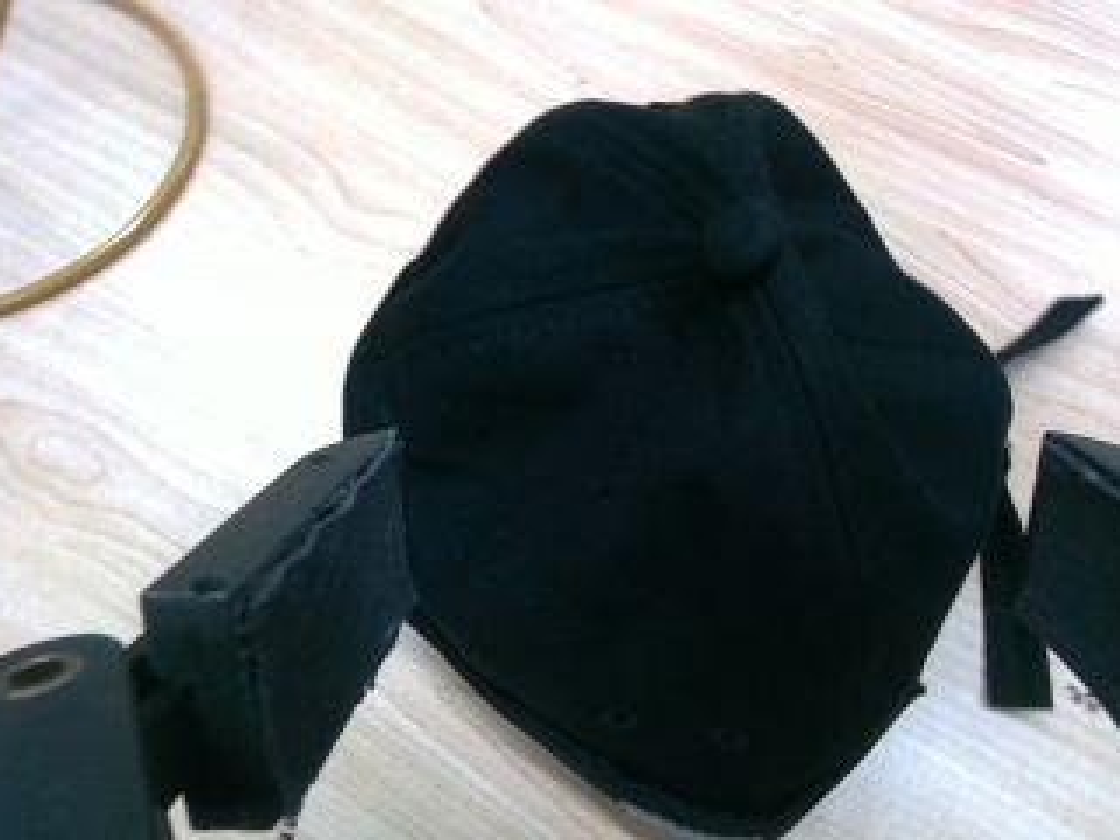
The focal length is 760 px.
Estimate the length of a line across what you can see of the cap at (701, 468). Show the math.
True size ≈ 16.0 cm
Edges: (446, 214), (919, 686)
Apparent size = √((919 - 446)² + (686 - 214)²) = 668 px
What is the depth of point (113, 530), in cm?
22.0
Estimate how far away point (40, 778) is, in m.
0.050
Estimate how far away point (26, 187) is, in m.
0.261
